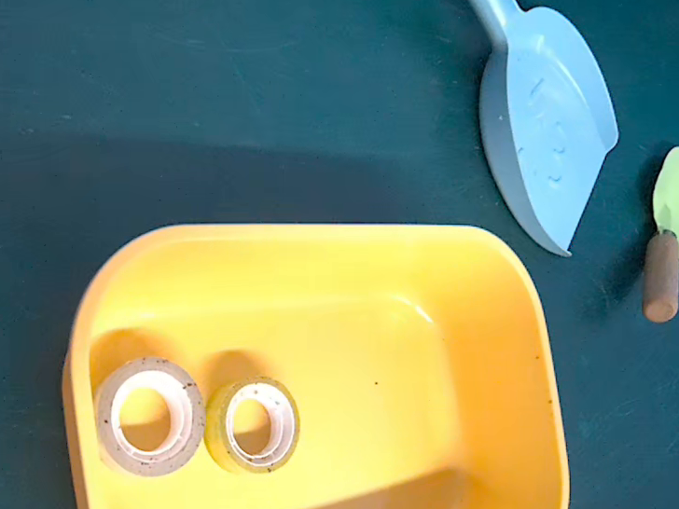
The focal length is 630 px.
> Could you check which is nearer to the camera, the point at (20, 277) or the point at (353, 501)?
point at (20, 277)
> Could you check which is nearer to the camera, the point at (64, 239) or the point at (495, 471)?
point at (64, 239)
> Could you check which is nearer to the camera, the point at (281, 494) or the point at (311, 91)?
point at (281, 494)
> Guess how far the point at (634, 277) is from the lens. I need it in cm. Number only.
52.3
